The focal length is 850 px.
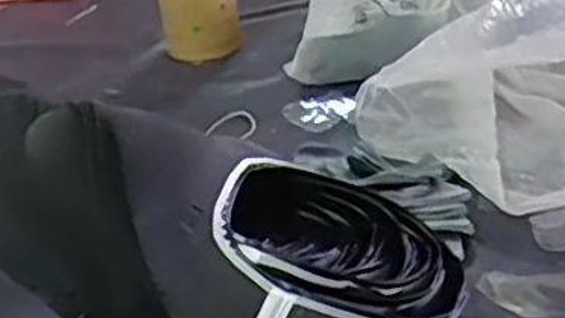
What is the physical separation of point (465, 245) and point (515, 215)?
0.167ft

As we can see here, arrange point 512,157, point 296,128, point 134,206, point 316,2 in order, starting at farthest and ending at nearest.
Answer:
point 316,2
point 296,128
point 512,157
point 134,206

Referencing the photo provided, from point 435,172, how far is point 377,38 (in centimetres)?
24.9

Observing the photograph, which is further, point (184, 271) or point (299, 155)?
point (299, 155)

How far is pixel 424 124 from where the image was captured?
761 mm

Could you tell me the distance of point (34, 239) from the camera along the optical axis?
1.723ft

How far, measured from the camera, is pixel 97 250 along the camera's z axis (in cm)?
52.1

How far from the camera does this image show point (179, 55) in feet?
3.37

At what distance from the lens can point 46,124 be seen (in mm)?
538

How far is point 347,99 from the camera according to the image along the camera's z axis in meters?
0.83

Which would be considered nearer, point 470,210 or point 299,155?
point 470,210

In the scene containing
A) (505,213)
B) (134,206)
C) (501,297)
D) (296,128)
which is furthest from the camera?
(296,128)

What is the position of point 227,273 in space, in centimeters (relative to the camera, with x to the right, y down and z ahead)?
(-3.1, 6.5, 50.2)

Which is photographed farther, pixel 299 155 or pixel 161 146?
pixel 299 155

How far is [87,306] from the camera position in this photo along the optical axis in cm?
53.2

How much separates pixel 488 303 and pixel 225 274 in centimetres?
19.1

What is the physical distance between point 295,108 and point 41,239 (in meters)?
0.38

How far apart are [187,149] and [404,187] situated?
7.66 inches

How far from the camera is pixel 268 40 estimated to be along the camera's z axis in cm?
101.9

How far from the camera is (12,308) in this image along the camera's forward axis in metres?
0.44

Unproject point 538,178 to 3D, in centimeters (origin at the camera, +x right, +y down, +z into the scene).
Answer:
(21.1, 1.7, 69.1)

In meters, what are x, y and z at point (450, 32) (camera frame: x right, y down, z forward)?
(0.157, -0.118, 0.787)

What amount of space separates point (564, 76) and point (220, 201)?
428 mm
